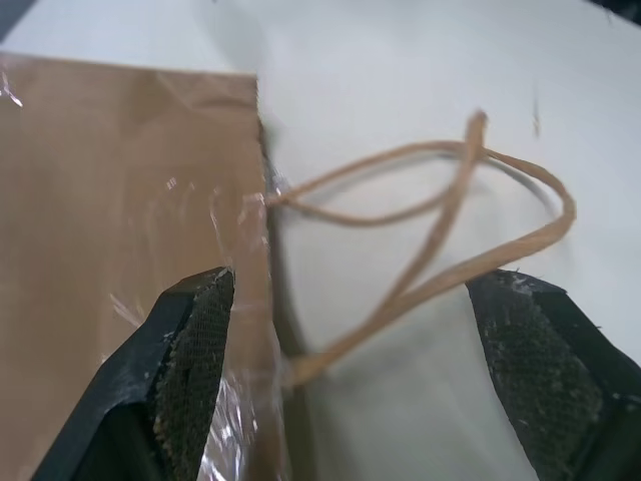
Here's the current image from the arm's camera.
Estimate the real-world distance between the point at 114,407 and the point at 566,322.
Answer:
0.074 m
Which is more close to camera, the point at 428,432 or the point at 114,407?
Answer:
the point at 114,407
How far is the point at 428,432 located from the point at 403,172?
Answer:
0.085 m
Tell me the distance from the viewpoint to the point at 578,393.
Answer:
0.061 m
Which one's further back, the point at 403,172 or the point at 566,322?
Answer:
the point at 403,172
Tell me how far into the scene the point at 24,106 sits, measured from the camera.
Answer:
0.150 m
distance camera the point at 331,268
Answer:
0.139 m
